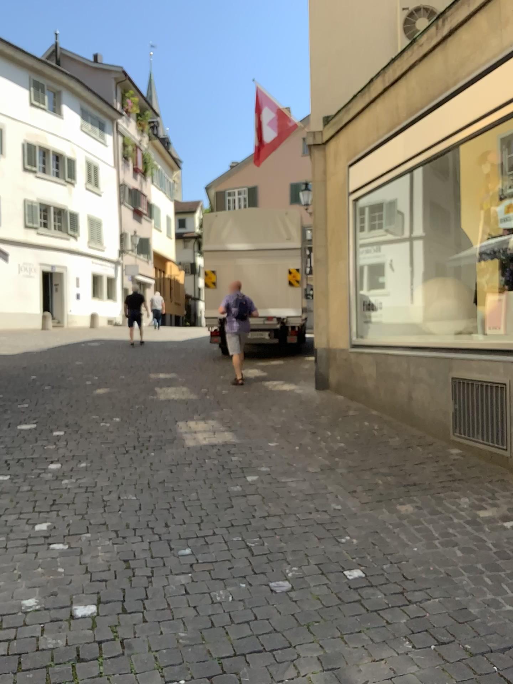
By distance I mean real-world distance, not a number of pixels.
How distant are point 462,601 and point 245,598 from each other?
3.38ft

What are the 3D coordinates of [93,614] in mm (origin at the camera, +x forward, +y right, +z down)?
(2543, -727, 1216)

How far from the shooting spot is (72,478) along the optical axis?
173 inches

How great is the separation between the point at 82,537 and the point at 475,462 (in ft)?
10.4

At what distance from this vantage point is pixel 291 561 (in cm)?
311

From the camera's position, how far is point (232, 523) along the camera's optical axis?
359 centimetres

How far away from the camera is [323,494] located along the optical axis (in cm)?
411

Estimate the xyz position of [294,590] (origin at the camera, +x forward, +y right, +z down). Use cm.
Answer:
(281, 18, 123)

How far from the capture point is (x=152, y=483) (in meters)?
4.32

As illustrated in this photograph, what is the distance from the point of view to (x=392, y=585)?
2.87 metres

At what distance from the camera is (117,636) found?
94.2 inches

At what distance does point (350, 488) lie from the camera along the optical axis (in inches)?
166

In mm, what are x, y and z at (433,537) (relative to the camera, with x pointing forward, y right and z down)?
(3434, 1048, 1179)

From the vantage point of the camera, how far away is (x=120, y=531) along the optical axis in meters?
3.44
